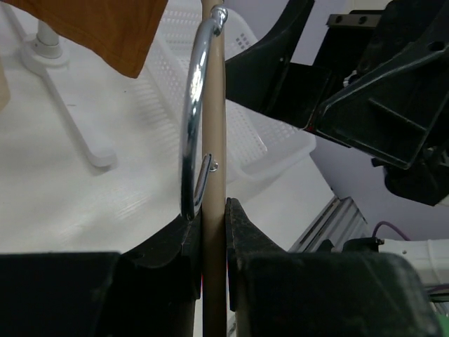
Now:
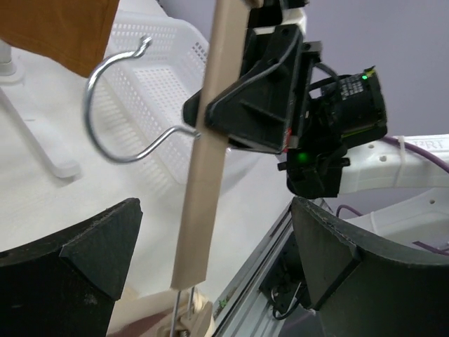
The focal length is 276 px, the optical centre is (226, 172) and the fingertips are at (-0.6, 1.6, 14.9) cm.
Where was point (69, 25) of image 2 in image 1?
[115, 15]
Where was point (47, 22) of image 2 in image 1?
[94, 10]
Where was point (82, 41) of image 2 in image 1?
[126, 36]
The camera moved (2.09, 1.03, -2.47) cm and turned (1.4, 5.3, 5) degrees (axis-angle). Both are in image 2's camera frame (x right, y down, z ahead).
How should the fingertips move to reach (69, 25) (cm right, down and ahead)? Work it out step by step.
In image 1: (115, 15)
Lens distortion: small
With the camera's turn undone = (115, 15) rotated by (-1.4, -5.3, -5) degrees = (72, 29)
Disparity in y = 29 - 25 = 4 px, too small to triangulate
Estimated depth: about 26.8 cm
Right of the camera: about -15.5 cm
Down from the camera: about -14.5 cm
Offset = (right, down, depth) - fingertips = (-15.5, -14.5, 26.8) - (-0.6, 1.6, 14.9) = (-14.9, -16.1, 11.9) cm
Between the fingers? no
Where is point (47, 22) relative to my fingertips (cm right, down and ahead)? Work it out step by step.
In image 1: (94, 10)
Lens distortion: small
With the camera's turn undone = (94, 10) rotated by (-1.4, -5.3, -5) degrees = (49, 24)
Disparity in x = 49 - 47 = 2 px, too small to triangulate
Estimated depth: about 26.7 cm
Right of the camera: about -17.6 cm
Down from the camera: about -14.7 cm
Offset = (right, down, depth) - fingertips = (-17.6, -14.7, 26.7) - (-0.6, 1.6, 14.9) = (-17.0, -16.3, 11.8) cm
Between the fingers? no
